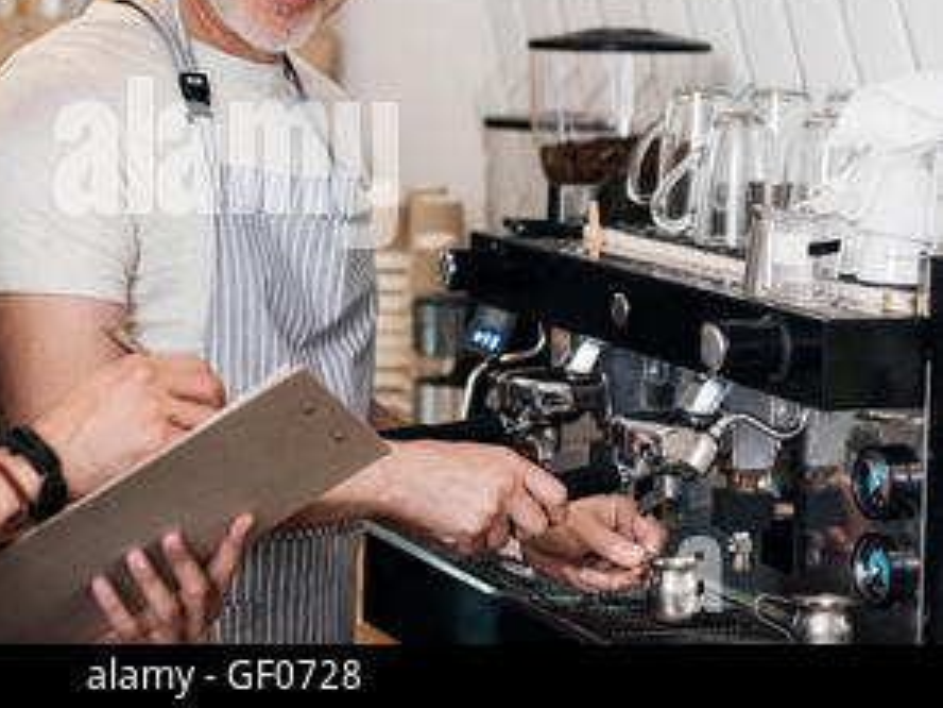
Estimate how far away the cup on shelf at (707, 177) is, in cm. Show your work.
Endpoints: (731, 109), (731, 250)
Physical span ≈ 14.7 cm
Span in the image = 250 − 109 = 141 px
Focal length ≈ 1980 px
Distance from the camera = focal length × physical span / span in the image = 1980 × 14.7 / 141 = 206.4 cm
